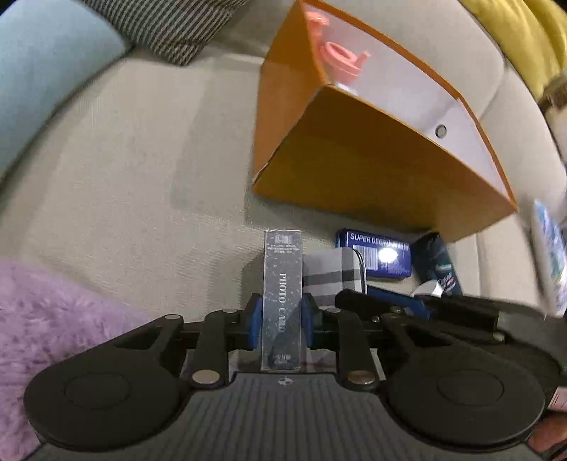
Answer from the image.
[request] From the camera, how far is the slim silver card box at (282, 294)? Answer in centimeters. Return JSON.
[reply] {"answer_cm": 13.2}
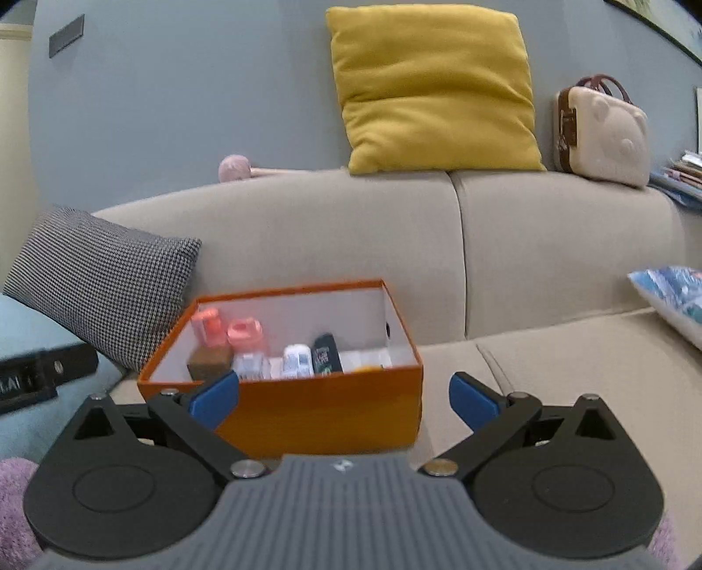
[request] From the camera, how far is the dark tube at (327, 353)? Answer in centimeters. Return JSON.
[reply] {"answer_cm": 43.5}
